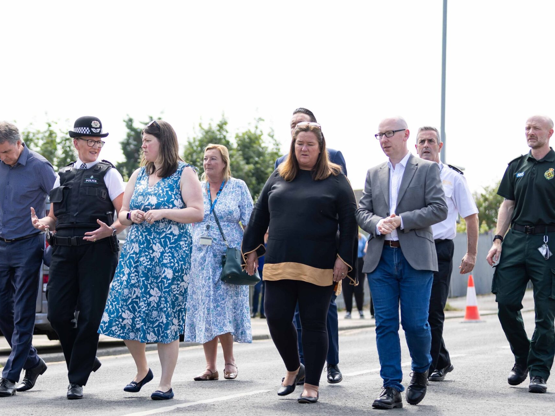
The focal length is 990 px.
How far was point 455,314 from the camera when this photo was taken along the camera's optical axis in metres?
22.5

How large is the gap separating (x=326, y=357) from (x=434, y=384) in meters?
1.20

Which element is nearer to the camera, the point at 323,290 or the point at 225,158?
the point at 323,290

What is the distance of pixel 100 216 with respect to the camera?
756 centimetres

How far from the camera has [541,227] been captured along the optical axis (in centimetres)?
812

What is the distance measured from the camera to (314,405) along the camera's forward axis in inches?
276

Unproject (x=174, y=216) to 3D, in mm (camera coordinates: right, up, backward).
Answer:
(-766, -61, -7334)

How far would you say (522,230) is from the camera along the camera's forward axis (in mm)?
8209

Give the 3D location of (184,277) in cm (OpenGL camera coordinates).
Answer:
(-71, -53, -752)

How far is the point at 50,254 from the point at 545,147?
4.13 metres

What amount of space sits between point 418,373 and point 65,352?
9.03 feet

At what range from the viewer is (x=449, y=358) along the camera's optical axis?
999cm

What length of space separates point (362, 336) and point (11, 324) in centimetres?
798

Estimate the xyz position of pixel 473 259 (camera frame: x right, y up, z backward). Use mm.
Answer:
(1611, -424, -8242)

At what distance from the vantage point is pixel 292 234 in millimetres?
7039

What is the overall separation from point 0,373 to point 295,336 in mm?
4065

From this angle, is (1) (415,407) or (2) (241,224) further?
(2) (241,224)

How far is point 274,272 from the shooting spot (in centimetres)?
710

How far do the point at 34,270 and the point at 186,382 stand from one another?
1735 millimetres

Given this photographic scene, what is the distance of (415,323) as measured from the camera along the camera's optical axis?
7103mm

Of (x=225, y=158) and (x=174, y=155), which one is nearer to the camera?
(x=174, y=155)
